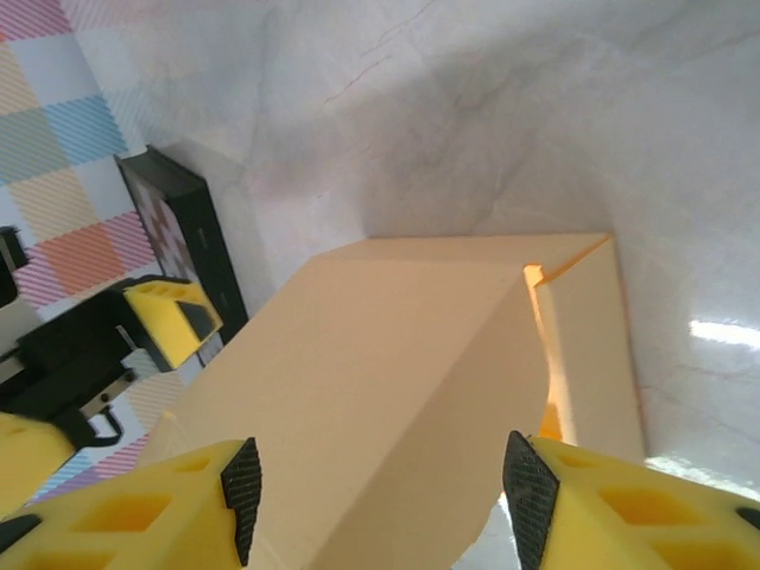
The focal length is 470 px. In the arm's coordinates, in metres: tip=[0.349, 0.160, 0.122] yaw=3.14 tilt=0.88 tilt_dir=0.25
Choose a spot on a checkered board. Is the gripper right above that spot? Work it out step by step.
Checkered board: at (179, 232)
Going straight down, the gripper lands at: (642, 254)
Gap right in the image ≈ -0.397 m
Gap up in the image ≈ -0.152 m (as if seen from straight overhead; perspective puts the point's pixel above the landing spot)
Image right, in the arm's axes = (cos(yaw), sin(yaw)) = (cos(3.14), sin(3.14)) = (-1.000, 0.002)
Image up, in the arm's axes = (-sin(yaw), cos(yaw)) = (-0.002, -1.000)
Move = gap right × image right + gap up × image up = -0.397 × (-1.000, 0.002) + (-0.152) × (-0.002, -1.000) = (0.397, 0.151) m
Goal = tip + move = (0.349, 0.160) + (0.397, 0.151) = (0.746, 0.311) m
Distance to move = √(0.397² + 0.151²) = 0.425 m
Lined up (within 0.02 m)? 0.425 ≥ 0.02, so no
